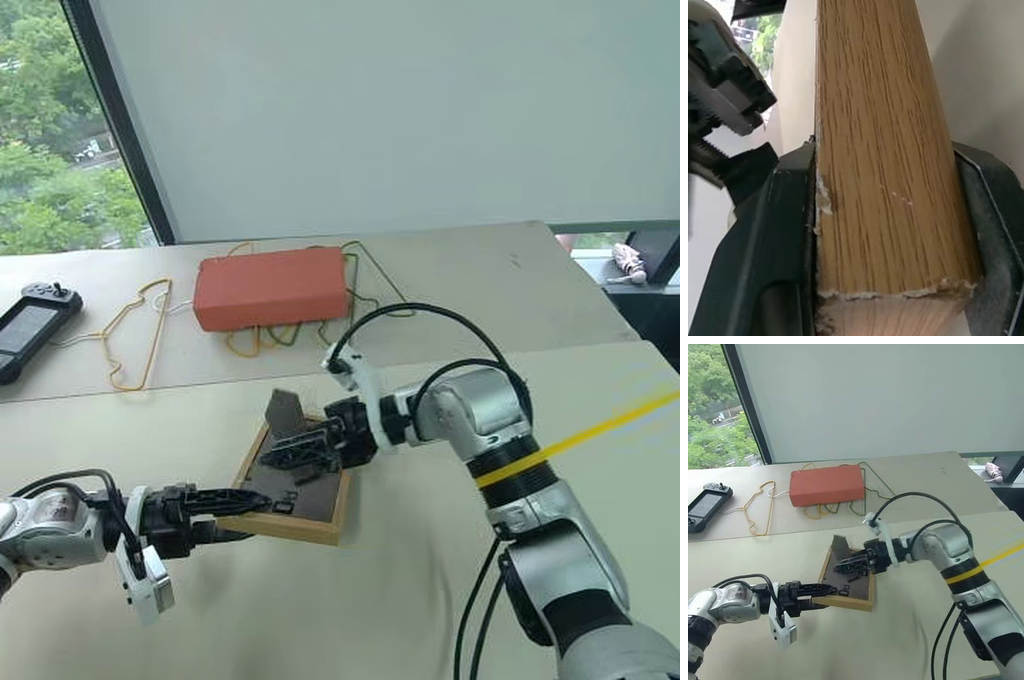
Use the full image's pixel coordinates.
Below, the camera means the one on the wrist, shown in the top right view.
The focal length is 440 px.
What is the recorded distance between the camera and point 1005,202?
0.072 m

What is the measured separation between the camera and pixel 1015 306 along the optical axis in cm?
6.5

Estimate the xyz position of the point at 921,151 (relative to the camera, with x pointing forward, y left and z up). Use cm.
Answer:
(8.5, -1.2, 0.3)

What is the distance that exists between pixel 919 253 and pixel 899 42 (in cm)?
6.3

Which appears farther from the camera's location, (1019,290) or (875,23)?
(875,23)

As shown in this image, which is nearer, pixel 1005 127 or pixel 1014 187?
pixel 1014 187

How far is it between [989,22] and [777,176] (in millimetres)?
85

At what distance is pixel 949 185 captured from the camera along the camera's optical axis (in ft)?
0.263

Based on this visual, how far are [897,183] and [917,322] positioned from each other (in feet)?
0.078

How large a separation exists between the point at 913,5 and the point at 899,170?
6.8 centimetres

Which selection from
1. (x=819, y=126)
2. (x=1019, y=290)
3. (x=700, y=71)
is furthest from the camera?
(x=700, y=71)

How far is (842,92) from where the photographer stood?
0.313ft

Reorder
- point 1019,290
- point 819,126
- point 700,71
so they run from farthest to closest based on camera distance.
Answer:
point 700,71, point 819,126, point 1019,290

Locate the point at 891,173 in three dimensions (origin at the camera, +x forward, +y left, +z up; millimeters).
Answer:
(79, -6, -1)

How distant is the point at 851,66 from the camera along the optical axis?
103 mm

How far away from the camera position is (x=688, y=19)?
18.1 cm

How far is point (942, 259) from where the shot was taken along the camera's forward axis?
0.234ft

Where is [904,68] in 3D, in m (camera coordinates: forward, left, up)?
(0.107, -0.012, 0.024)

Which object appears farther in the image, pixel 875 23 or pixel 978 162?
pixel 875 23

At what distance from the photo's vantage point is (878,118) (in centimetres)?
9.0

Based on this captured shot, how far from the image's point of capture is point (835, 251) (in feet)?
0.229

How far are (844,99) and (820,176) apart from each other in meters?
0.024
